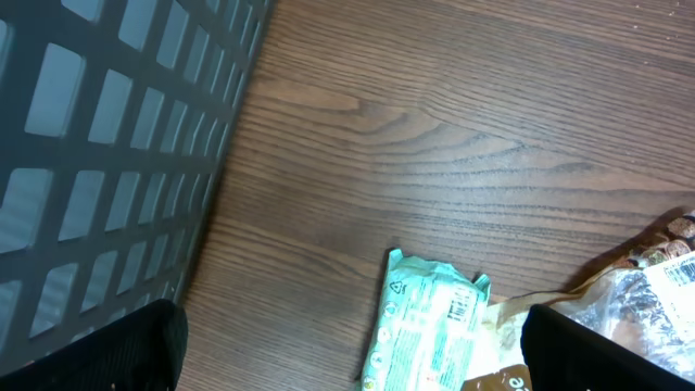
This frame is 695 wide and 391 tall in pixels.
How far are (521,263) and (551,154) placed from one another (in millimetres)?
87

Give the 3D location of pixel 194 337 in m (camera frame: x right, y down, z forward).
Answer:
(-0.130, 0.119, 0.295)

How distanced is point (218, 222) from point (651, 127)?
0.347m

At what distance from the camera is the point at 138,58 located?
149mm

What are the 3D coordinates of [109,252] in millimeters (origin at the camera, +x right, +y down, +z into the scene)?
(-116, 27, 170)

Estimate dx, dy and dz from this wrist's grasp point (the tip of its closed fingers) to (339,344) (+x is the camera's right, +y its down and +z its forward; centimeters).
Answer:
(-0.7, 8.7, 19.2)

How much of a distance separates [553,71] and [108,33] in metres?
0.287

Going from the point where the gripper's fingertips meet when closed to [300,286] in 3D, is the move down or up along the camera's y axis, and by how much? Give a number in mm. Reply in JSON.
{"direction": "down", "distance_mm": 40}

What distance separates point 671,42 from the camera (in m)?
0.264

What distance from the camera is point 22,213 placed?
117mm

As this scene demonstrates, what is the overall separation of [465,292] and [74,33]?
0.258m

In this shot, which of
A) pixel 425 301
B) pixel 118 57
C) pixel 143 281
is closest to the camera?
pixel 118 57

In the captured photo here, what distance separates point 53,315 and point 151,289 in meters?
0.081

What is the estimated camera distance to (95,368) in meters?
0.066

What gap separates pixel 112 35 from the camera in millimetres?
131

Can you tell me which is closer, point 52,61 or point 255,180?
point 52,61

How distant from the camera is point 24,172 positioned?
113mm

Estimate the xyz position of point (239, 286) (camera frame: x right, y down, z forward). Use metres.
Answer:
(-0.090, 0.074, 0.291)

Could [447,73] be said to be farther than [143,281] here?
Yes

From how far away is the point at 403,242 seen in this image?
281mm

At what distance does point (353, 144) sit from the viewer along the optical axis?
0.282 m

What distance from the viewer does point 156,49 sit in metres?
0.159

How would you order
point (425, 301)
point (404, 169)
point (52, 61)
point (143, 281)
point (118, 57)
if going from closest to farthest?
point (52, 61) → point (118, 57) → point (143, 281) → point (425, 301) → point (404, 169)

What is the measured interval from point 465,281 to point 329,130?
0.156m

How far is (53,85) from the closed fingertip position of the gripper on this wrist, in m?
0.120

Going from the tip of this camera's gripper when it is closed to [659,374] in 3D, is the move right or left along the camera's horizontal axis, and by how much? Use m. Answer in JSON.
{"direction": "right", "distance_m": 0.054}

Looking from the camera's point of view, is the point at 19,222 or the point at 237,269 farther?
the point at 237,269
